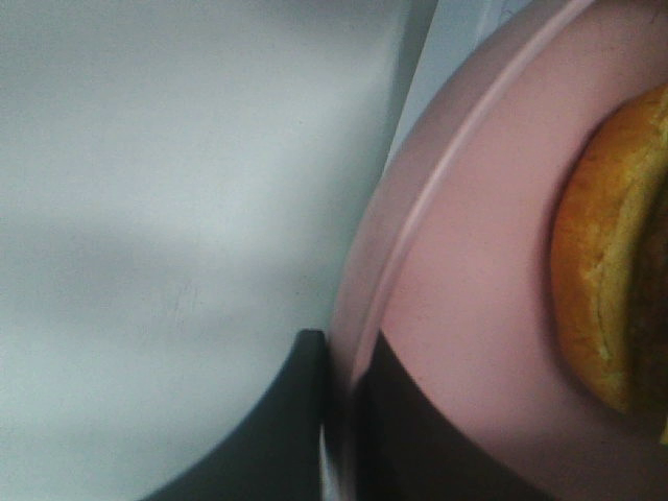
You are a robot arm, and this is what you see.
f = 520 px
farther from lens, point (x=19, y=262) or the plate at (x=470, y=271): Point (x=19, y=262).
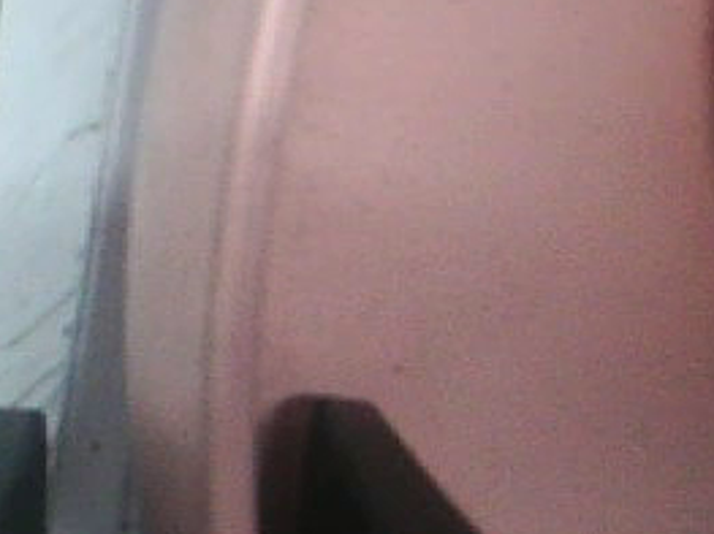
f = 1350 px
farther from lens, point (x=644, y=123) or point (x=294, y=283): Point (x=644, y=123).
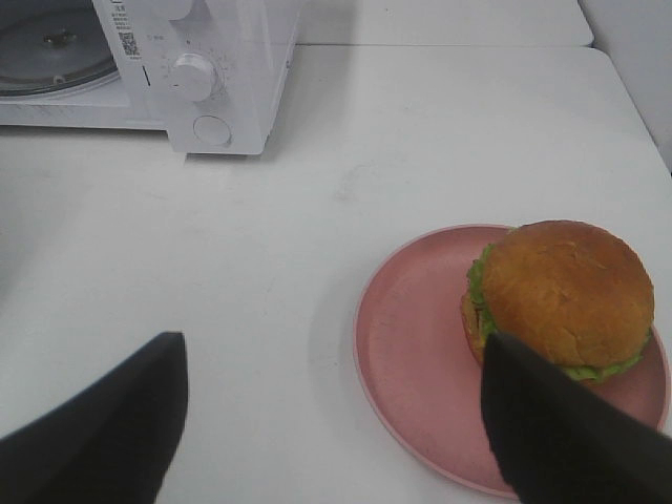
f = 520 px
farther from lens, the burger at (x=562, y=295) or point (x=190, y=108): Point (x=190, y=108).
